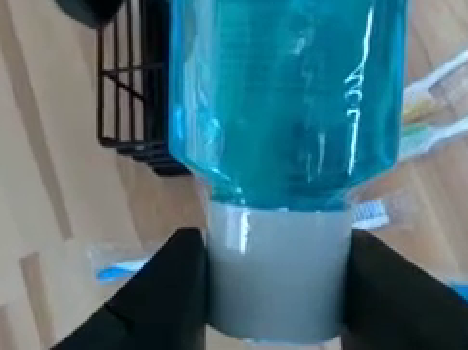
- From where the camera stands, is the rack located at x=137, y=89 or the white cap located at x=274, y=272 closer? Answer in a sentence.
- Checking the rack located at x=137, y=89 against the white cap located at x=274, y=272, the one with less depth is the white cap.
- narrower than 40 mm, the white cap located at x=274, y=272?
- Yes.
